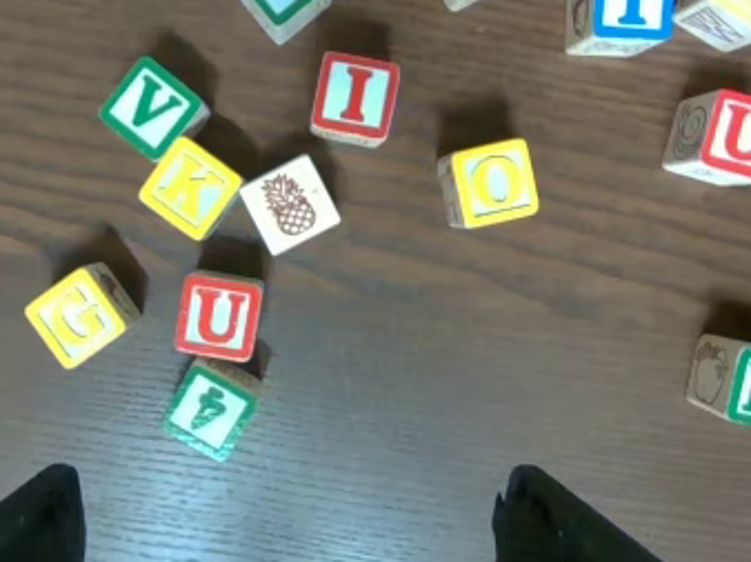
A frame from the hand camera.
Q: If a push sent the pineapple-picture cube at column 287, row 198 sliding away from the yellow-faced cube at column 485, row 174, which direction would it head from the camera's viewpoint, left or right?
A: Left.
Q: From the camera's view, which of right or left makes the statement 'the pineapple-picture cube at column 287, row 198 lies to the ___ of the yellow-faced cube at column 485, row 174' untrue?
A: Right.
